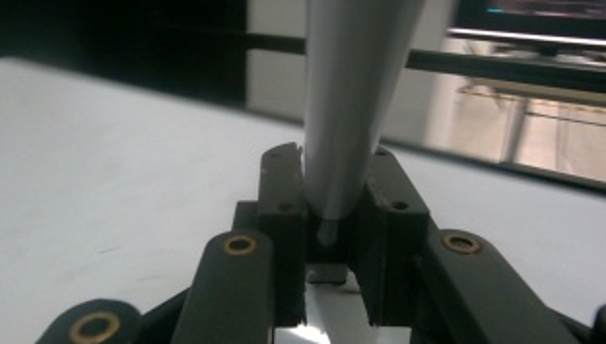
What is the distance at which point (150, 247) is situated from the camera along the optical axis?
0.14m

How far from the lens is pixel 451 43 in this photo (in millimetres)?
1511

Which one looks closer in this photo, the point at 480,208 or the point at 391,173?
the point at 391,173

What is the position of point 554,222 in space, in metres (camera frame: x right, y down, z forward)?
(0.064, 0.013, 0.110)

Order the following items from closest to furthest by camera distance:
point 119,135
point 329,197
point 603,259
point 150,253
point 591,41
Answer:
point 329,197 → point 603,259 → point 150,253 → point 119,135 → point 591,41

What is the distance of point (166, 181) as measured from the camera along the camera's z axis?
0.494ft

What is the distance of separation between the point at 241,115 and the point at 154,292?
0.07m

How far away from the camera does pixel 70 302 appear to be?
0.14 meters

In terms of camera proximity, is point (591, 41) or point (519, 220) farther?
point (591, 41)

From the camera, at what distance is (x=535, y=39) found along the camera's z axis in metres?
1.35

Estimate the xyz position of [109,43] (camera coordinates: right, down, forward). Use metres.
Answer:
(-0.576, -0.382, 1.217)

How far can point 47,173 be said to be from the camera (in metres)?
0.17

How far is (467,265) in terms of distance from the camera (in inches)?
2.63

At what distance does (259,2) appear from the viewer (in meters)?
1.57

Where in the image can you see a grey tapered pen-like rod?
(356, 68)

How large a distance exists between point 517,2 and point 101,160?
1.49 metres

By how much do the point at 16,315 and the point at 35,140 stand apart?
8.1cm

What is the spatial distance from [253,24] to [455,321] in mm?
1668
